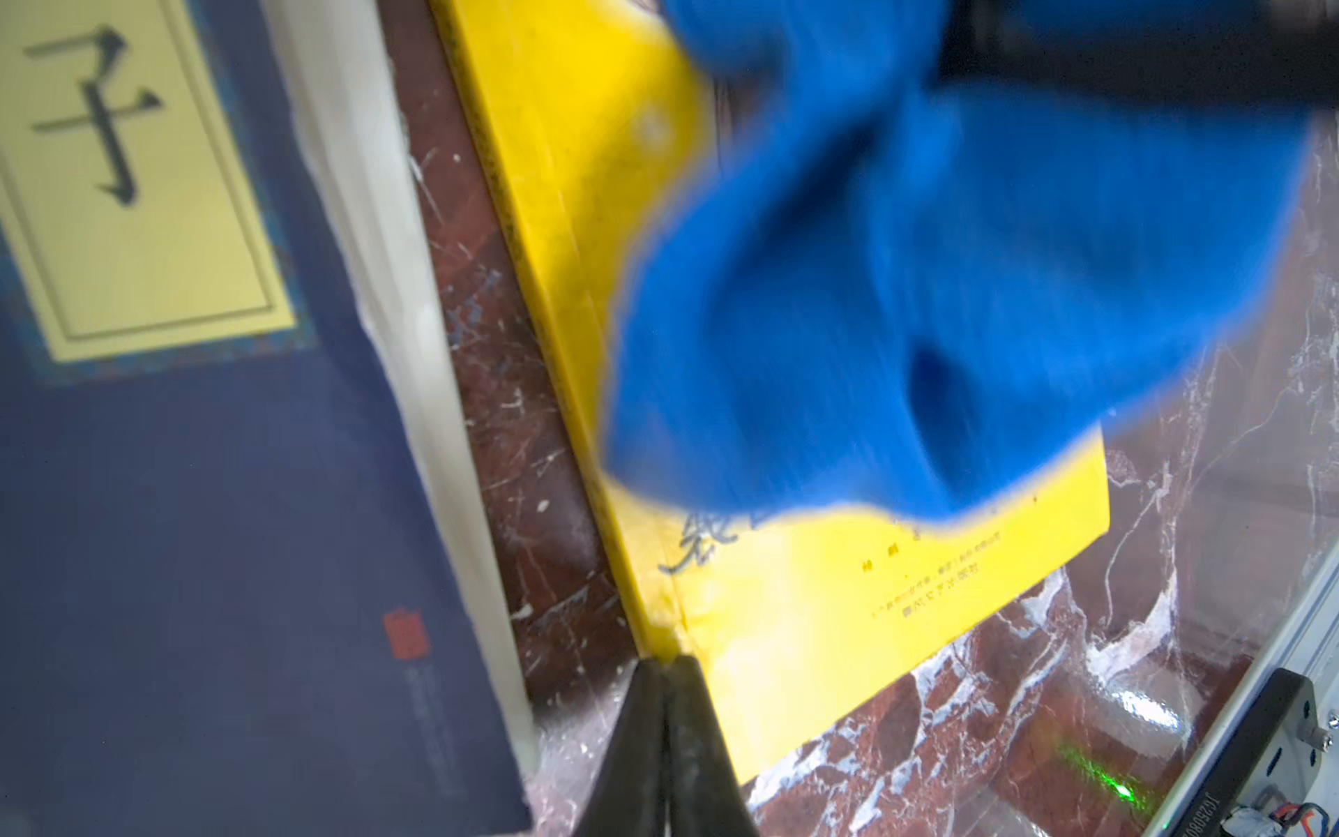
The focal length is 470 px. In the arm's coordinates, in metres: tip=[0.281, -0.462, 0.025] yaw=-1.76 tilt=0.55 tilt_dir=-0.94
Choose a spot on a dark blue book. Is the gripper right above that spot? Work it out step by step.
Dark blue book: pixel (217, 508)
Where the gripper would land: (661, 672)
Offset right in the picture ≈ -0.071 m
Offset up in the picture ≈ 0.039 m
Picture right, in the arm's axes = (cos(yaw), sin(yaw)) = (cos(-1.76), sin(-1.76)) = (-0.188, -0.982)
Picture up, in the arm's axes = (-sin(yaw), cos(yaw)) = (0.982, -0.188)
Move = offset right · picture right + offset up · picture up = -0.071 · (-0.188, -0.982) + 0.039 · (0.982, -0.188) = (0.052, 0.062) m
Target = tip + move = (0.281, -0.462) + (0.052, 0.062) = (0.333, -0.400) m
Length of the move = √(0.052² + 0.062²) = 0.081 m
Lined up (within 0.02 m)? 0.081 ≥ 0.02, so no
